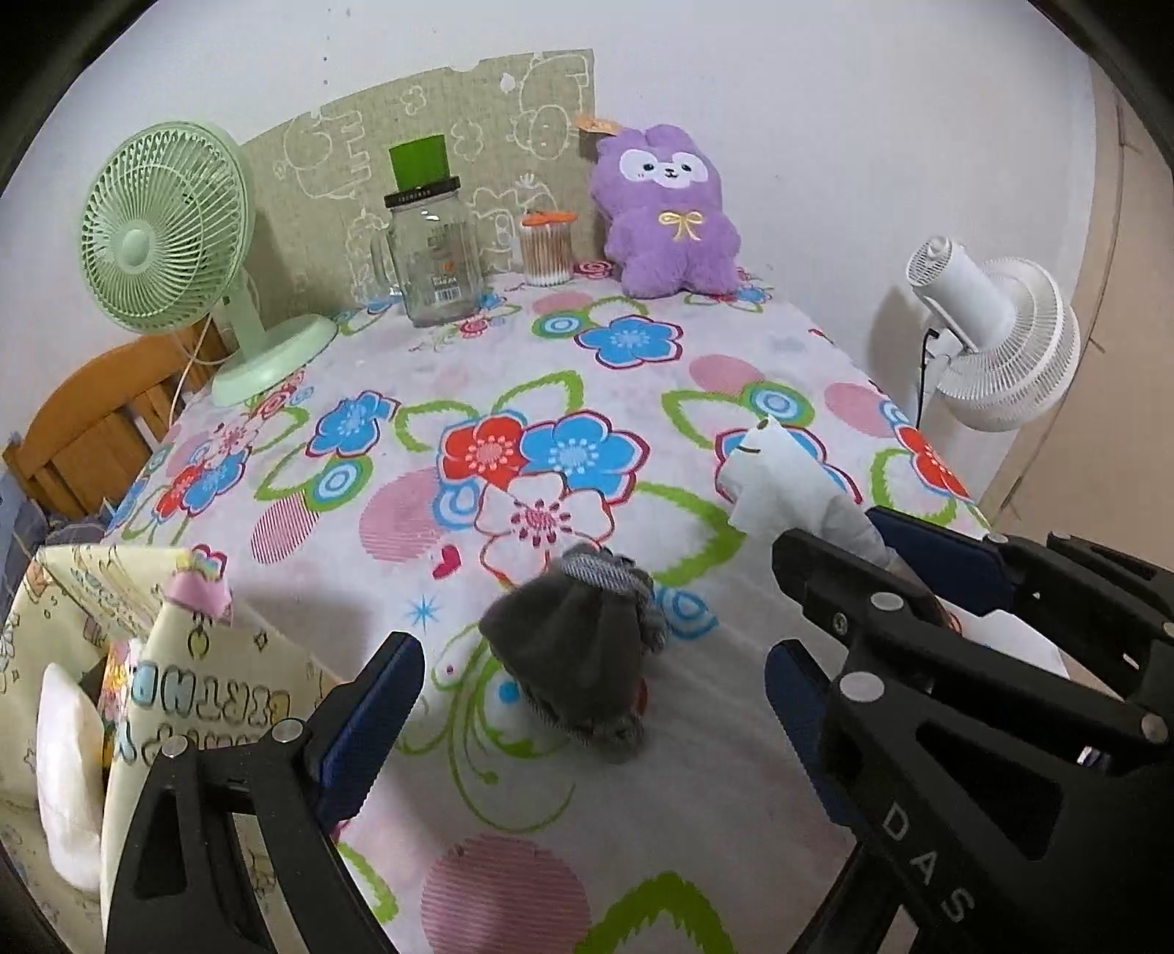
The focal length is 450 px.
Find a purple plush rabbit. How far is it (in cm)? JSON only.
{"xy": [670, 236], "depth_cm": 35.5}
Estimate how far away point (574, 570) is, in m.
0.147
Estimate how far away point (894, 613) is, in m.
0.069
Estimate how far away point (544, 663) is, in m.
0.130
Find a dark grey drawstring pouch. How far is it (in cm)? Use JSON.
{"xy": [577, 630], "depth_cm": 13.6}
